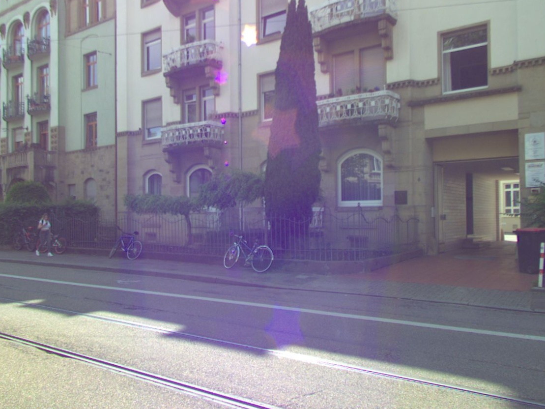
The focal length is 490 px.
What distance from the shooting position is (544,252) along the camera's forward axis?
1206cm

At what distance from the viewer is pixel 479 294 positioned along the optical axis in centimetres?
979

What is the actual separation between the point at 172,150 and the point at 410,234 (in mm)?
10992

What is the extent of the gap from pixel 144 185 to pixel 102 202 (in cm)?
331

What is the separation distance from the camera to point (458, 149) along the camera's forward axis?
1722cm

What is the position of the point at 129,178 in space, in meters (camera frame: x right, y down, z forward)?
(-7.56, -1.36, 25.23)

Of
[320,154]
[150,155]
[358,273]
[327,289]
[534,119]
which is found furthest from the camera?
[150,155]

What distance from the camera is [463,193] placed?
846 inches

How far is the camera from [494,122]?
15.8 metres

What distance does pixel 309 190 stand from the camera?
13635mm

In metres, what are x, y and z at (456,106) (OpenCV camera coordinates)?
(5.85, -3.05, 16.40)

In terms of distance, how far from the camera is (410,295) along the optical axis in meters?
9.96

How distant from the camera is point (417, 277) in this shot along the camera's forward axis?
11984 millimetres

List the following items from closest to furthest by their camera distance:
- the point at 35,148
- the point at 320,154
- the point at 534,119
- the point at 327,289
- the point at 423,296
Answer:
1. the point at 423,296
2. the point at 327,289
3. the point at 320,154
4. the point at 534,119
5. the point at 35,148

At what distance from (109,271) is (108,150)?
46.5ft

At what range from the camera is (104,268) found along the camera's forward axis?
45.5ft

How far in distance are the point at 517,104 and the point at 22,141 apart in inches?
1099

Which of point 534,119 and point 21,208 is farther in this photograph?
point 21,208

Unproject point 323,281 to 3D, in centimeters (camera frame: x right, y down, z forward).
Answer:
(115, 173, 1157)

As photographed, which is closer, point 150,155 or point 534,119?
point 534,119

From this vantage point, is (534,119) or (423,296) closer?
(423,296)

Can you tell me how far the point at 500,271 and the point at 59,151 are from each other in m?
24.5

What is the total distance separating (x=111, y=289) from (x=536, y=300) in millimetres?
8269
